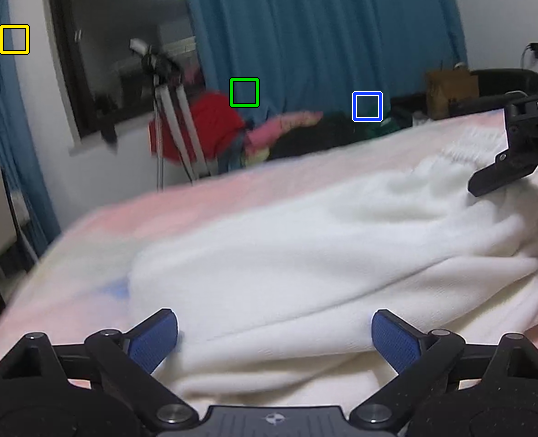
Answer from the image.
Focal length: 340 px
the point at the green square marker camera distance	1.59 m.
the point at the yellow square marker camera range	1.35 m.
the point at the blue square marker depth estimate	1.76 m.
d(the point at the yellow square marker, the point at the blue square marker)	2.08 m.
